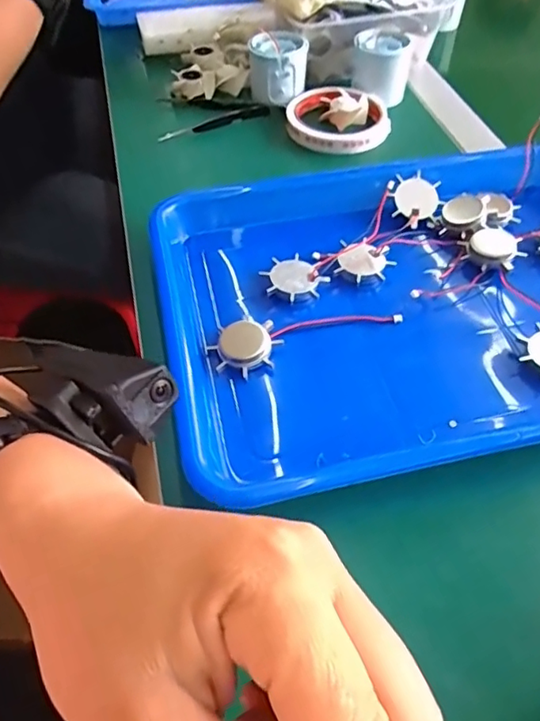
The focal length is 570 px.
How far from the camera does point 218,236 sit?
42.6 centimetres

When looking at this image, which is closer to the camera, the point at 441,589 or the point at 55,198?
the point at 441,589

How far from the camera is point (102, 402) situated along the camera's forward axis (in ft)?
0.76

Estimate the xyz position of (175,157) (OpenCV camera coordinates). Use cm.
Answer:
(-8.7, -18.7, 52.1)

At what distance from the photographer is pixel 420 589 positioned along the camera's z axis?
0.861 feet

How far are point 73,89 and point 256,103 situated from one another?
1.633 ft

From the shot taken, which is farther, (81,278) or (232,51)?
(81,278)

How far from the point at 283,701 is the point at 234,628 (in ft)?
0.06

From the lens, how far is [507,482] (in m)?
0.31

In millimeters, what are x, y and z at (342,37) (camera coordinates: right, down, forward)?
(69, -306, 536)

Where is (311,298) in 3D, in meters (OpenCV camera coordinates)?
(0.028, -0.042, 0.379)

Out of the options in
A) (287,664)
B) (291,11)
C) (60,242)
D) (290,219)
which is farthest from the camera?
(60,242)

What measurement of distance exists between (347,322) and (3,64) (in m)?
0.46

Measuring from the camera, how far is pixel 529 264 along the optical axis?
0.40 metres

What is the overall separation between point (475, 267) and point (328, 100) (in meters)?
0.24

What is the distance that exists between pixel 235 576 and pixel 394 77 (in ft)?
1.72

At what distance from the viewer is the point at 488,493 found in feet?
0.99

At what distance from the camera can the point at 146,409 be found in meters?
0.23

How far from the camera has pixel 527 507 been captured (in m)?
0.31

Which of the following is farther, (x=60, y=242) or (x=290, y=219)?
(x=60, y=242)

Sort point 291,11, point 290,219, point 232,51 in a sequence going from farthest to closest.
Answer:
point 232,51 > point 291,11 > point 290,219

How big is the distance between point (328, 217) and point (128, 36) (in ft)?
1.28

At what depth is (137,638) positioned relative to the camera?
0.13m
